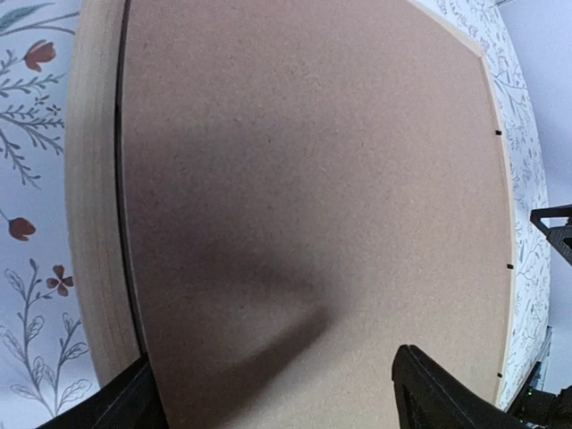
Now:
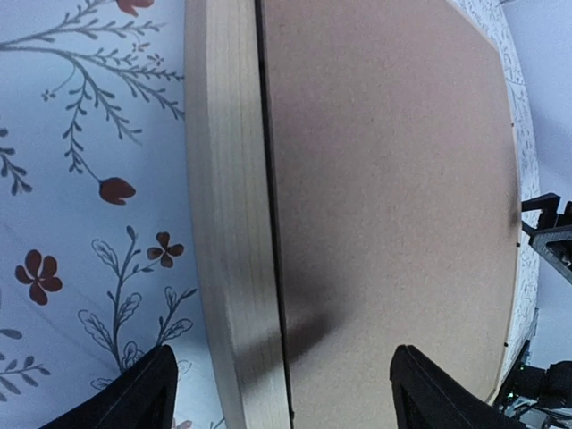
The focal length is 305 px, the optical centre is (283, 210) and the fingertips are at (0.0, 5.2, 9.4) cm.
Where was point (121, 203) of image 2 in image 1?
[24, 239]
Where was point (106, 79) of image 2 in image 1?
[13, 133]
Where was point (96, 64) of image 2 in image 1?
[7, 120]
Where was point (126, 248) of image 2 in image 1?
[30, 277]
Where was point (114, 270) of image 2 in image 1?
[22, 295]
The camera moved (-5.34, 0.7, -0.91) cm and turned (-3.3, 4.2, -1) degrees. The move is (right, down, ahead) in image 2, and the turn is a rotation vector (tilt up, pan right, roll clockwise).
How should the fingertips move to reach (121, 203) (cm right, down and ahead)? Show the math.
Same point in image 1: (24, 239)
Lens distortion: too large to triangulate
Estimated depth ≈ 9.1 cm
Right of the camera ≈ -5.3 cm
Down from the camera ≈ -0.2 cm
Offset = (right, down, depth) − fingertips = (-5.3, -0.2, 9.1) − (0.0, 5.2, 9.4) = (-5.3, -5.4, -0.3) cm
Between the fingers? no
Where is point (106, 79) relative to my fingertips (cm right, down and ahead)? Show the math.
Same point in image 1: (13, 133)
Lens distortion: too large to triangulate
Estimated depth ≈ 8.6 cm
Right of the camera ≈ -6.0 cm
Down from the camera ≈ -4.5 cm
Offset = (right, down, depth) − fingertips = (-6.0, -4.5, 8.6) − (0.0, 5.2, 9.4) = (-6.0, -9.7, -0.8) cm
Between the fingers? no
